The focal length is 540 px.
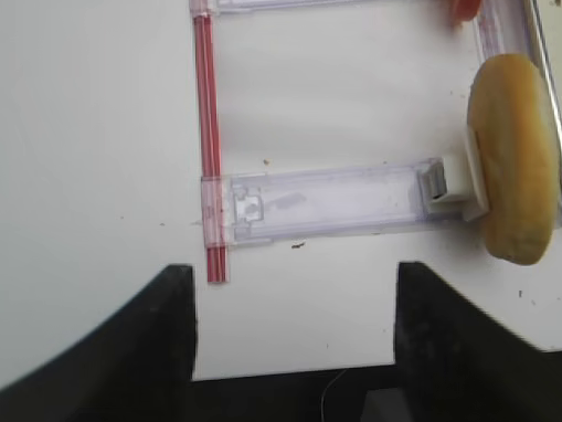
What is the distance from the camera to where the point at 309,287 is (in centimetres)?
29.2

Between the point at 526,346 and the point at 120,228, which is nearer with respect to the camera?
the point at 526,346

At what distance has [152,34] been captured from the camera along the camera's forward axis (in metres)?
0.316

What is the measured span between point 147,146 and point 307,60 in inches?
4.12

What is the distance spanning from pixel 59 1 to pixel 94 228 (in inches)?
5.48

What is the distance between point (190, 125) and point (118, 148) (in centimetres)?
4.2

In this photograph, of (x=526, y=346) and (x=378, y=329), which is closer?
(x=526, y=346)

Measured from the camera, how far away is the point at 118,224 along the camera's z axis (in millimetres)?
301

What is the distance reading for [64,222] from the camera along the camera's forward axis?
302 mm

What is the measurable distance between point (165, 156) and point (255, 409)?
14.5 centimetres

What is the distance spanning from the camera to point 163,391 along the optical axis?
0.320 ft

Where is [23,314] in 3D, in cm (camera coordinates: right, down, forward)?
(-13.6, 5.4, 29.5)

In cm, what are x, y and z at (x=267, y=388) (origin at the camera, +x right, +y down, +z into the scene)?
(-0.7, 9.4, 29.5)

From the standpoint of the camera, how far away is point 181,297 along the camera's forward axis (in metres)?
0.107

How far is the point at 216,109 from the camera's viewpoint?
0.308m

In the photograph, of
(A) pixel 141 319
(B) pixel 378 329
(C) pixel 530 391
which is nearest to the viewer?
(C) pixel 530 391

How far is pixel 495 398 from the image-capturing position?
0.069 meters

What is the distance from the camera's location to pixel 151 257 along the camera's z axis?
0.297m

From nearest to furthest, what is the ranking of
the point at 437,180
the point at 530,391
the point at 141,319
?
1. the point at 530,391
2. the point at 141,319
3. the point at 437,180

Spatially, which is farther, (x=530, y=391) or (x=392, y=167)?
(x=392, y=167)

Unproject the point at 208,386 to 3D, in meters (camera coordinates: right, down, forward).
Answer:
(-0.038, 0.092, 0.295)

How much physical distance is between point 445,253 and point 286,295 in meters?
0.088

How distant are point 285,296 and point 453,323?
20.5 cm
